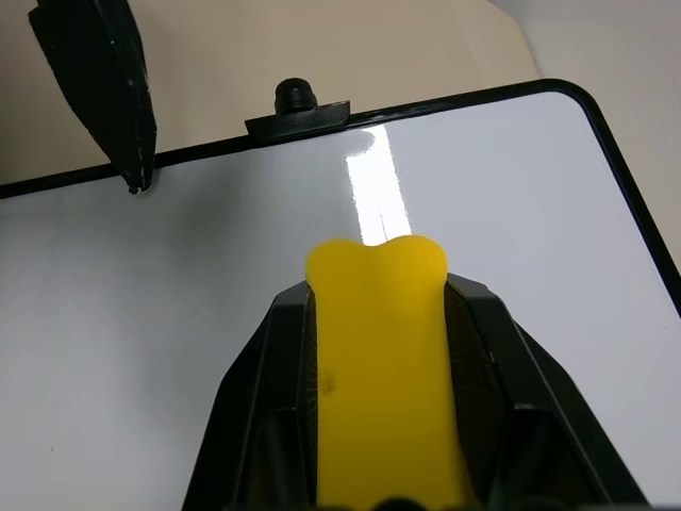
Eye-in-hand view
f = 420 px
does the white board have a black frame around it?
yes, the white board has a black frame.

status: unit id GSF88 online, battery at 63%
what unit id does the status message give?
GSF88

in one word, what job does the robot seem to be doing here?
wiping

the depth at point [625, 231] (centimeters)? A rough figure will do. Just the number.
11

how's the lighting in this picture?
a bit dim, with a bright glare spot

